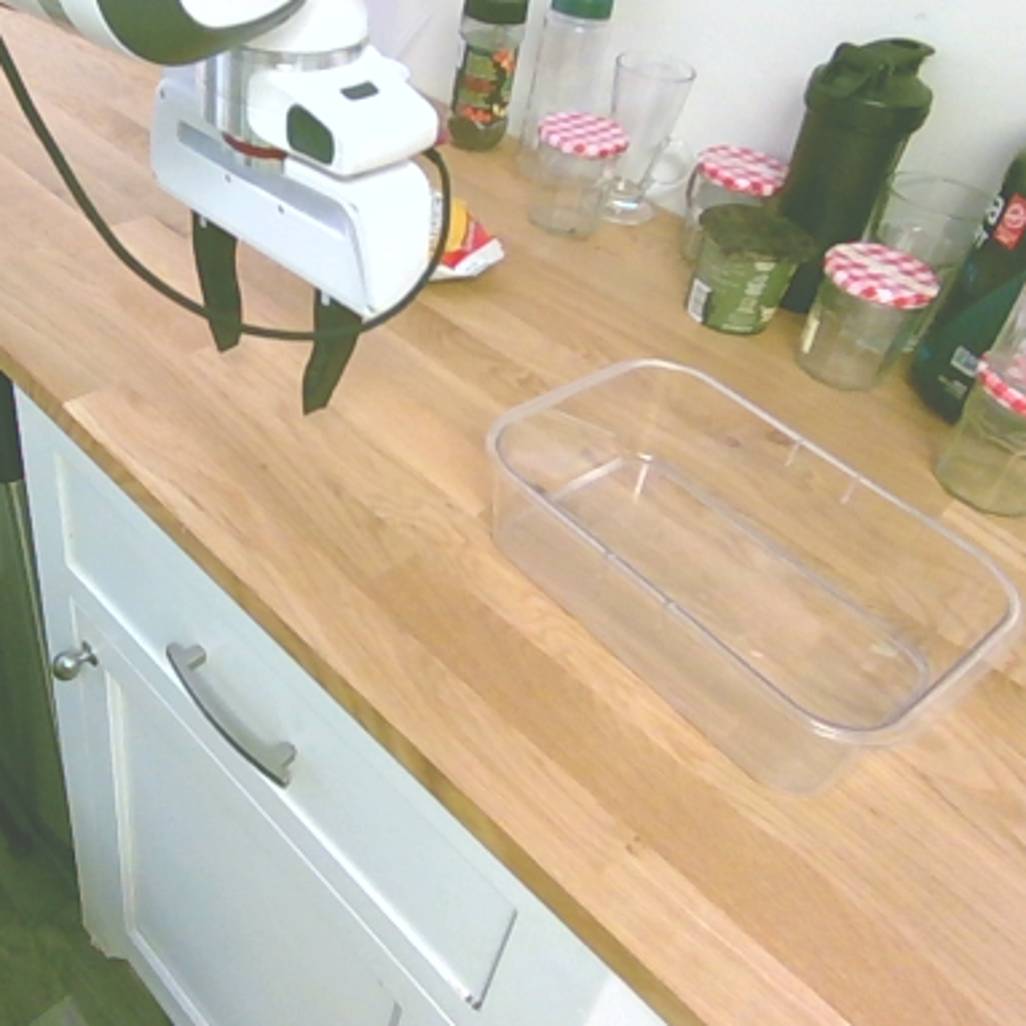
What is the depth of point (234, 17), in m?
0.427
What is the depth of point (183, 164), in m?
0.612
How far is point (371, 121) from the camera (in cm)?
49.8
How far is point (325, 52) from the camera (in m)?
0.502
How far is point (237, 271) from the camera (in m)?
0.653
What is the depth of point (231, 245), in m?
0.638
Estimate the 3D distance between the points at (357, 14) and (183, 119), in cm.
13.7
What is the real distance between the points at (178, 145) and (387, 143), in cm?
16.5
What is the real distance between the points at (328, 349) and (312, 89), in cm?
15.2
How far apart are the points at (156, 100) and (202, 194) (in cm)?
6.0
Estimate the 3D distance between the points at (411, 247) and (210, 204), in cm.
14.2
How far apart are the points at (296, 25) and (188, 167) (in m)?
0.144
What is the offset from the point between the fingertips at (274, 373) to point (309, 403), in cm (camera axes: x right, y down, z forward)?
2.4, 1.9, -3.6
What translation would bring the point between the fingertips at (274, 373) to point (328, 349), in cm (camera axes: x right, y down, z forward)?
3.6, -1.1, -6.7
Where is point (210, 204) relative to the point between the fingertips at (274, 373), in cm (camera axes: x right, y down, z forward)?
-3.3, -9.7, -5.5
